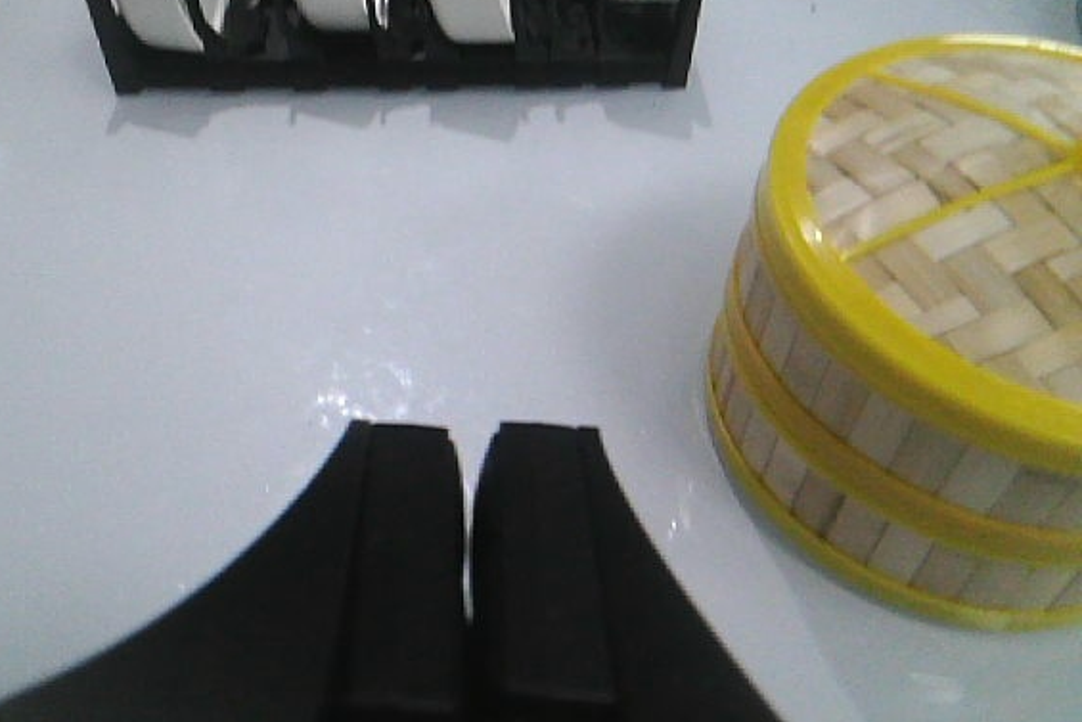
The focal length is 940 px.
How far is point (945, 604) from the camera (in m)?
0.390
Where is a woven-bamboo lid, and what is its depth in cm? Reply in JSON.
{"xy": [918, 203], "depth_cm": 35.3}
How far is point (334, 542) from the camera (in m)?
0.088
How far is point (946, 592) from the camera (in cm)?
38.7
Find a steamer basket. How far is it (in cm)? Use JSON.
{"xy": [897, 361], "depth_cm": 32.4}
